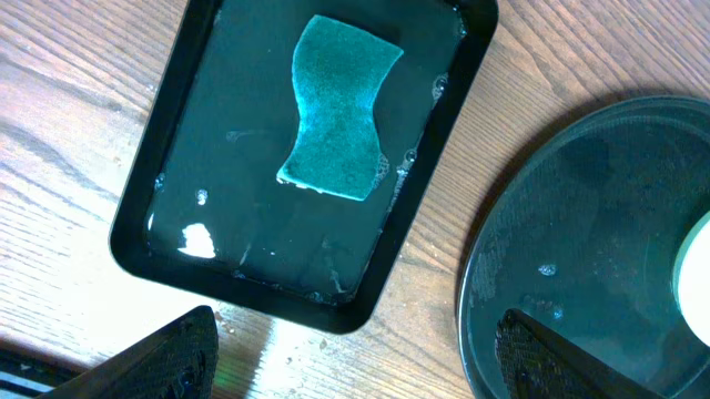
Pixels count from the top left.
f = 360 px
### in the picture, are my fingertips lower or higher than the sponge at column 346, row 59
lower

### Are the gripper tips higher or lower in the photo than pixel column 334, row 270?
lower

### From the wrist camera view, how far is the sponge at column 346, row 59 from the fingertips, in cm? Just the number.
19.8

